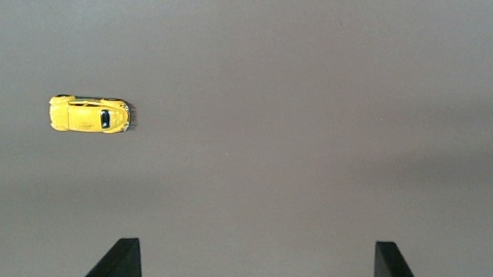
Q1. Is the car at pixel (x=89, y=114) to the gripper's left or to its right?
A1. Left, as far as I can tell.

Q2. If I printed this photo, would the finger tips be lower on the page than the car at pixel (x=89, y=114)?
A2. Yes.

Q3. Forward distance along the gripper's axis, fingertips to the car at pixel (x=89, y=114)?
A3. Approximately 366 mm.

